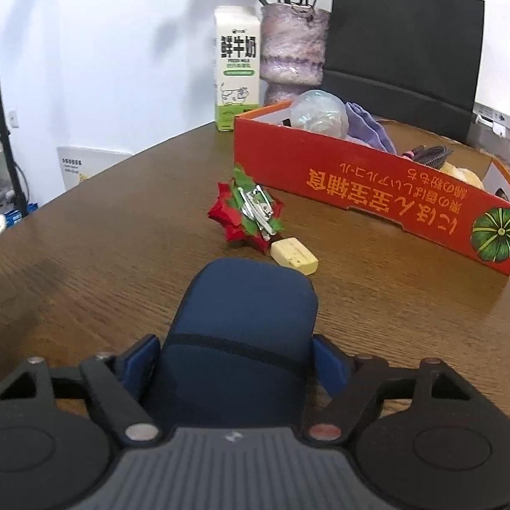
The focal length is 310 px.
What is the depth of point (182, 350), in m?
0.12
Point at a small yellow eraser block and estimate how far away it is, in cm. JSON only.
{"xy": [291, 253], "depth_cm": 21.4}
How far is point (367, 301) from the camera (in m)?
0.20
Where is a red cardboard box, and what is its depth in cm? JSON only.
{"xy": [344, 174], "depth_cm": 26.8}
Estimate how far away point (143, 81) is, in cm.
69.4
